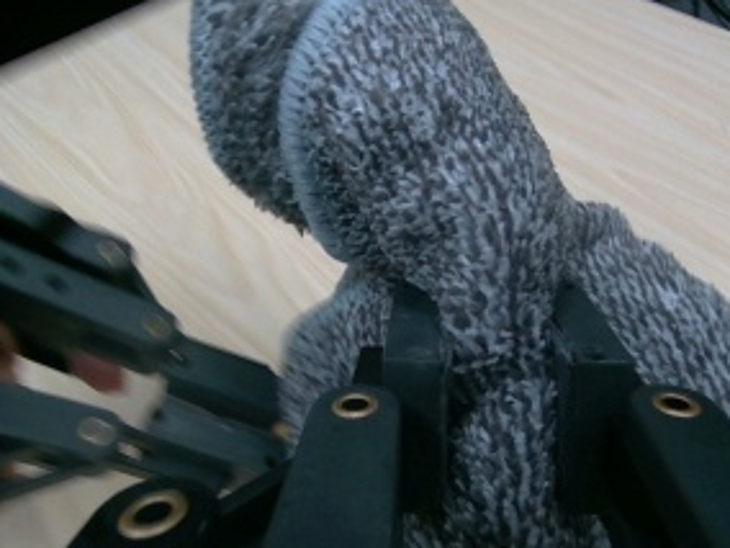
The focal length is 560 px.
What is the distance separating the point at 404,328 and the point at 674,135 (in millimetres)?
301

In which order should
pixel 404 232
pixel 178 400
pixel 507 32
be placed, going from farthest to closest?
1. pixel 507 32
2. pixel 178 400
3. pixel 404 232

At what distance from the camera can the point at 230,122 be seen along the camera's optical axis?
0.299ft

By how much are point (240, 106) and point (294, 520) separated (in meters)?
0.062

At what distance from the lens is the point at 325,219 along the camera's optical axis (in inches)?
3.53

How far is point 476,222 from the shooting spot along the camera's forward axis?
7.8 cm

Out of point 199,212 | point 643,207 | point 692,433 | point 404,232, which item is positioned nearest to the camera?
point 692,433

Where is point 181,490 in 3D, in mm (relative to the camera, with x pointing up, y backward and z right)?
(-24, -65, -20)

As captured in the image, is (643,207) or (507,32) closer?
(643,207)

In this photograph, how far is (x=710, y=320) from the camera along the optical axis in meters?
0.089

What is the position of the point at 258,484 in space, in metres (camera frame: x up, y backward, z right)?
(-0.027, -0.072, -0.013)

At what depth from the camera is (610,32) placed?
37.8 cm

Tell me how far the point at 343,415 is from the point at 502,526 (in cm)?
2.9

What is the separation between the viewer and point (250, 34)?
0.085 metres

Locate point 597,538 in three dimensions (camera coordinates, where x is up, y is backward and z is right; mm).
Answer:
(-39, -78, 34)

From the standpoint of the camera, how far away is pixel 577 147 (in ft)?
1.026

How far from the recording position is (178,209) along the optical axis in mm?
326

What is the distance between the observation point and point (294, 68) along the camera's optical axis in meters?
0.081

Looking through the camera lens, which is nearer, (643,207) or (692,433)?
(692,433)

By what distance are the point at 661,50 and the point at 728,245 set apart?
0.173 metres

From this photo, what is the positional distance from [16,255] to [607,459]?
0.439 ft

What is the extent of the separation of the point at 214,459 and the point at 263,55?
8.8cm

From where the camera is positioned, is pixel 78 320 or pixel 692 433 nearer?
pixel 692 433
